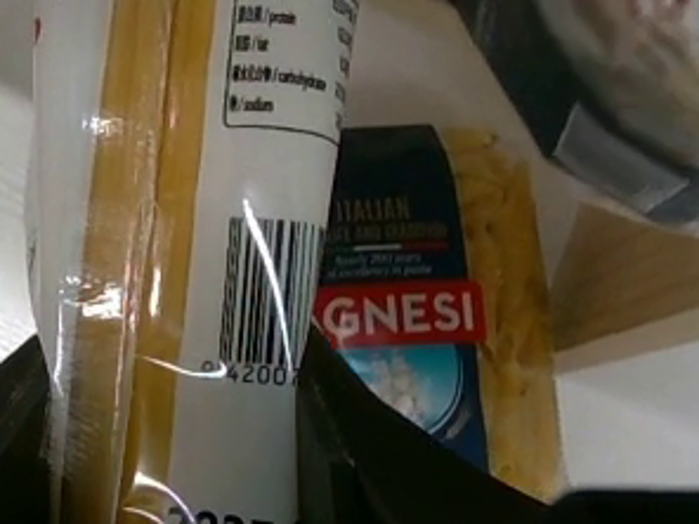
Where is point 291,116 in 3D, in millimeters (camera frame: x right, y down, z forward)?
(-8, -19, 121)

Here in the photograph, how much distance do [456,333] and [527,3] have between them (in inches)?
7.63

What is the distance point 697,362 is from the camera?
0.428 meters

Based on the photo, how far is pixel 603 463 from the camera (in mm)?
407

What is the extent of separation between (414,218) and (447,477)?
0.253 metres

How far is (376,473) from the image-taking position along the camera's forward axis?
8.6 cm

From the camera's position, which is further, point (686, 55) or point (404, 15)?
point (404, 15)

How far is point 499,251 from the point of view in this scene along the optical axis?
0.342 m

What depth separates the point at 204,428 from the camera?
11.3 centimetres

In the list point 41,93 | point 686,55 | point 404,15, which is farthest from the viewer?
point 404,15

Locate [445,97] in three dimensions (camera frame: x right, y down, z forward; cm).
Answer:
(4.2, -7.5, 42.8)

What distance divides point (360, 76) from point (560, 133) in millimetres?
268

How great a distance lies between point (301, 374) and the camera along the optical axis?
0.378ft

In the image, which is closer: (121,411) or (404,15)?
(121,411)

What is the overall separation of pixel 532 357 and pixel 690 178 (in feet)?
0.690

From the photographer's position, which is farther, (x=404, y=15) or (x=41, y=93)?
(x=404, y=15)

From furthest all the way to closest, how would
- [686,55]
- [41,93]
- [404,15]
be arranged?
[404,15] → [41,93] → [686,55]

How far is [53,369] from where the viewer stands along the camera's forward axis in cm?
11.1

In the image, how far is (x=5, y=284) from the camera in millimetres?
367

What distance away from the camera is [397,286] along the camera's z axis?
325 mm

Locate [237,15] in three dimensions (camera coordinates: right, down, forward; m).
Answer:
(-0.015, -0.033, 0.120)

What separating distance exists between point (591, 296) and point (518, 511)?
0.991ft

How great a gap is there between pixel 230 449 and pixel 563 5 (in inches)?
2.82
